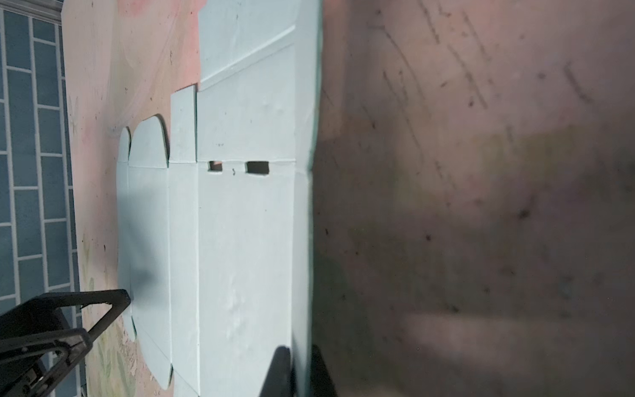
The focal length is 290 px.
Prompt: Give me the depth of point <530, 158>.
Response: I'd say 7.2 cm.

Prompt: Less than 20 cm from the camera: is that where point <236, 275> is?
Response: yes

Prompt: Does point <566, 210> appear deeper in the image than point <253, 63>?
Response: no

